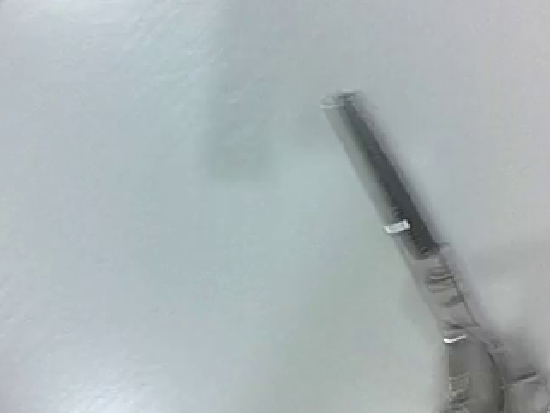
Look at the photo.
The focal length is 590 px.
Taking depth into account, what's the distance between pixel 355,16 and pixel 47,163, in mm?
About 111 mm

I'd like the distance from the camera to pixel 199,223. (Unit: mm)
About 187 mm

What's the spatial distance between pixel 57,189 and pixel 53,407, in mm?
About 80 mm

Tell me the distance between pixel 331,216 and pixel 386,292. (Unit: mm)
About 32 mm

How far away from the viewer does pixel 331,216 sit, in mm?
About 188 mm

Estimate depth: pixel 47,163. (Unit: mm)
About 183 mm

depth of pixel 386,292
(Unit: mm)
About 192 mm

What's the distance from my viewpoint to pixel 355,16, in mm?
About 180 mm

